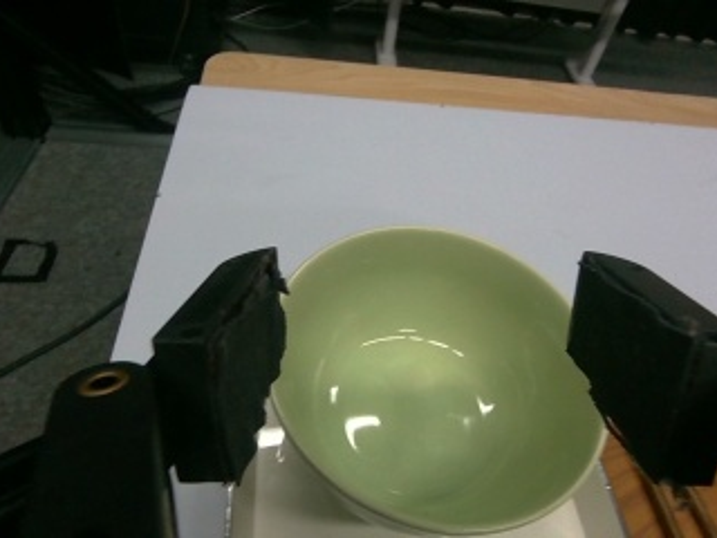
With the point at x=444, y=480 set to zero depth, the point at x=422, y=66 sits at 57.8 inches.
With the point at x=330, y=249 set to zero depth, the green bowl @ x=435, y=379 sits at 1.3 inches.
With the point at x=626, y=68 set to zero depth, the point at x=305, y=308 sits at -65.1 inches.
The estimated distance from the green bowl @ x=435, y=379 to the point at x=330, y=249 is 3.3 inches.
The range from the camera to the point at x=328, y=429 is 8.2 inches.
